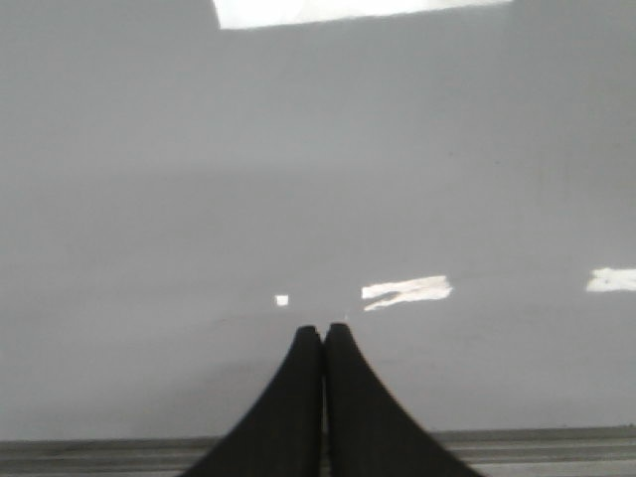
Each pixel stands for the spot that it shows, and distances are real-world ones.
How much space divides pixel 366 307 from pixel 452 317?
0.029 meters

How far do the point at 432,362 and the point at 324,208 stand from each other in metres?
0.063

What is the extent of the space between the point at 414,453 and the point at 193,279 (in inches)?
4.68

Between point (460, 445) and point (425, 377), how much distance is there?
0.033 meters

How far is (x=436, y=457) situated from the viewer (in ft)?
0.210

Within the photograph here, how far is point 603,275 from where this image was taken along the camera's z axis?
0.542 ft

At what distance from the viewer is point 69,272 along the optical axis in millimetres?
170

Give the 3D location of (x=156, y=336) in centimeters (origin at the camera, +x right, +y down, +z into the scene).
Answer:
(-5.7, 3.7, 16.7)

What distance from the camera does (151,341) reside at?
0.167m

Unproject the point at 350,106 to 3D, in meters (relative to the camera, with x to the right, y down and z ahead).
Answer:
(0.010, -0.042, 0.169)

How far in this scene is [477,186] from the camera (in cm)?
16.7

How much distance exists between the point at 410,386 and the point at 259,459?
106 millimetres

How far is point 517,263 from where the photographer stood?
0.165 metres

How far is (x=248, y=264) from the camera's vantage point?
16.9cm

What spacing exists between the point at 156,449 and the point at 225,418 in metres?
0.025

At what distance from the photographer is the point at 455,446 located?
0.174 metres

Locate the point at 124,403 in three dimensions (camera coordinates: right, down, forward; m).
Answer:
(-0.066, 0.059, 0.164)

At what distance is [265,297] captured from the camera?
168mm
